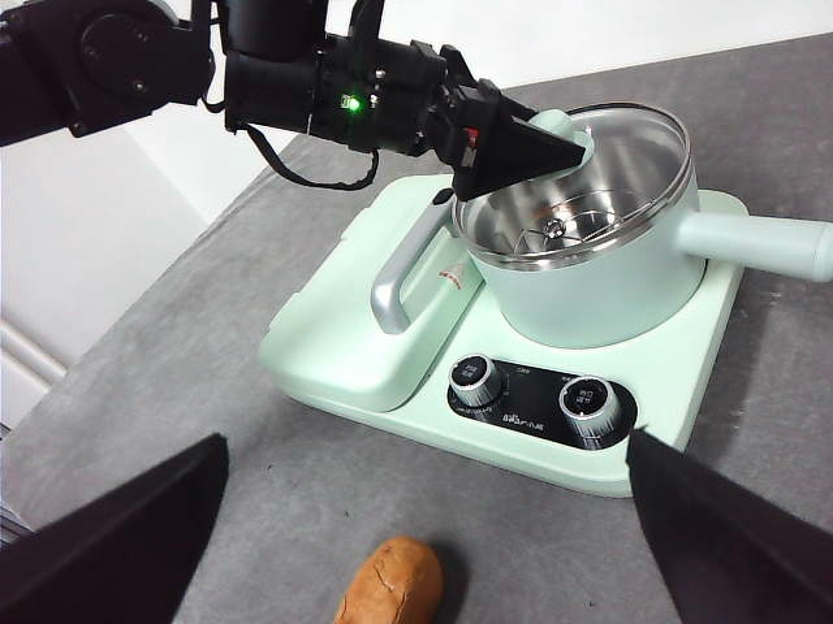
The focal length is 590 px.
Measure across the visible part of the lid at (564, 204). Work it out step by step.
Physical size ≈ 14.9 cm
Opposite edges: (492, 263), (674, 117)
Size in pixels = sqrt((674 - 492)^2 + (263 - 117)^2) = 233 px
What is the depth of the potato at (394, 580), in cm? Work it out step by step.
Physical size ≈ 5.6 cm
Opposite edges: (353, 580), (441, 580)
Size in pixels = 441 - 353 = 88 px
Distance = focal length * physical size / size in pixels = 590 * 5.6 / 88 = 37.5 cm
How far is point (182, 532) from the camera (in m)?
0.103
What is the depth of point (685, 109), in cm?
63.7
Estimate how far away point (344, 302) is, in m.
0.509
